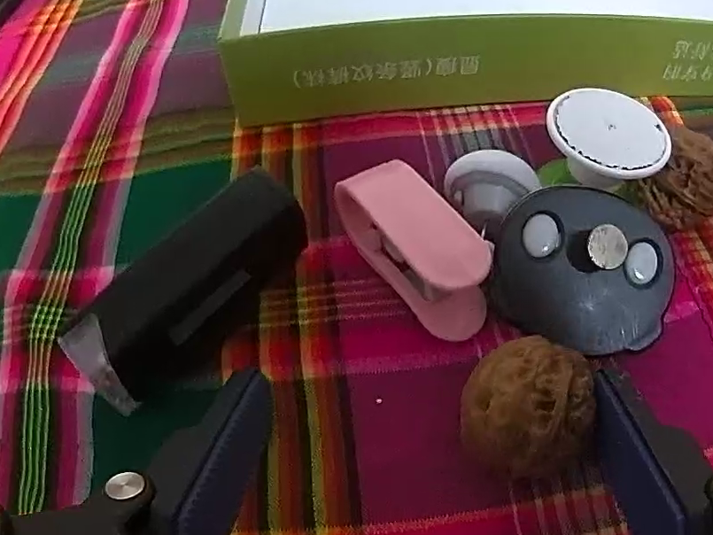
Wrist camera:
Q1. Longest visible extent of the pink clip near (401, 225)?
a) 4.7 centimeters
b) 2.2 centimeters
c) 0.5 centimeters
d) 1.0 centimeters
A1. a

